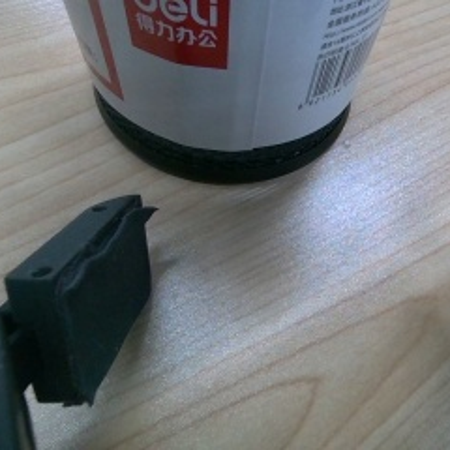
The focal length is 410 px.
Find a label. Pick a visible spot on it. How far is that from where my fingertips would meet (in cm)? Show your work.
Where the fingertips would meet: at (318, 248), depth ≈ 11.2 cm
Label: at (229, 74), depth ≈ 8.4 cm
Ahead = object depth − fingertip depth = 8.4 − 11.2 = -2.8 cm
Right of the fingertips ≈ -2.1 cm
Down from the fingertips ≈ -3.8 cm
Total distance = √(ahead² + right² + down²) = √((-2.8)² + (-2.1)² + (-3.8)²) = 5.2 cm
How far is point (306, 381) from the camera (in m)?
0.10
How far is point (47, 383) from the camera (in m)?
0.07
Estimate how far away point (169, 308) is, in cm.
10.0
